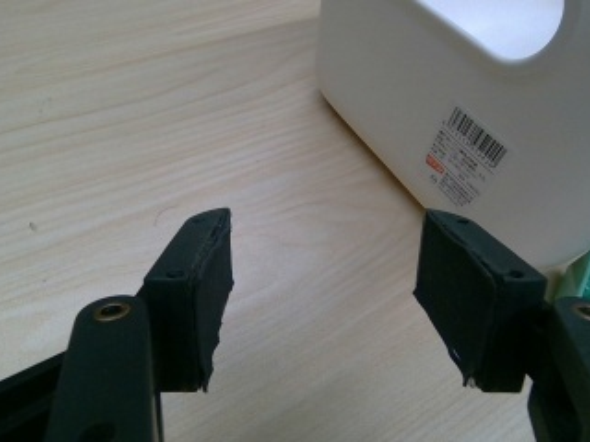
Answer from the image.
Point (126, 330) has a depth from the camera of 6.5 centimetres.
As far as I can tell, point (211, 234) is 9.0 centimetres from the camera.
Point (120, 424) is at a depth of 4.8 centimetres.
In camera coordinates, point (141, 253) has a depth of 17.1 centimetres.
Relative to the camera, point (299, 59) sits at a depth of 26.1 centimetres.
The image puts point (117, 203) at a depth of 18.5 centimetres.
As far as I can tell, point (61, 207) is 18.2 centimetres from the camera.
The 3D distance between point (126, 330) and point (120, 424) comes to 1.9 centimetres.
